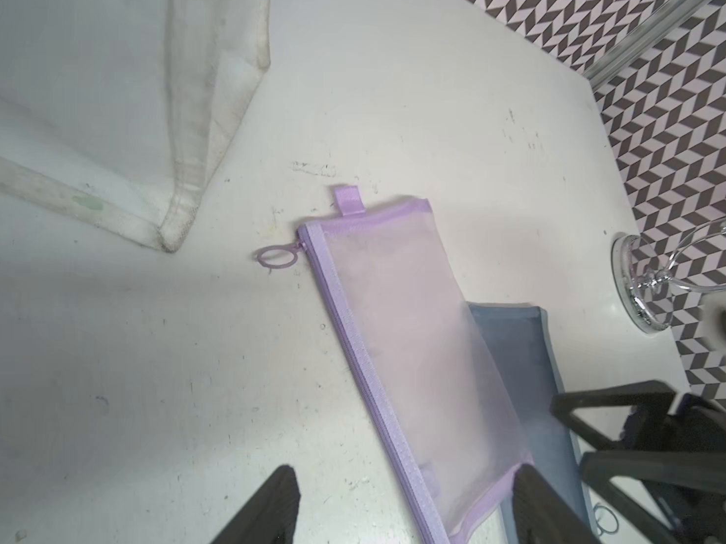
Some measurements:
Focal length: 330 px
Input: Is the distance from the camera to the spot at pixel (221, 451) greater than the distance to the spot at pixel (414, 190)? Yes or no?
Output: no
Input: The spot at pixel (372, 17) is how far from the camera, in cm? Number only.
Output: 36.8
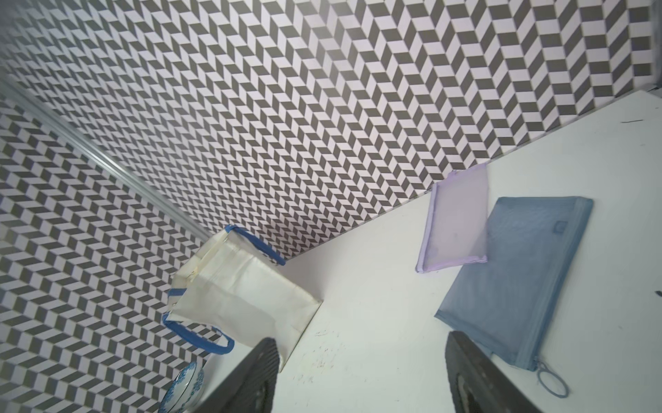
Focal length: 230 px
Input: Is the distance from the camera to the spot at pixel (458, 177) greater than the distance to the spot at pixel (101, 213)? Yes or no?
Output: no
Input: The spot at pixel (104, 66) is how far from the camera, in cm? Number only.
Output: 52.6
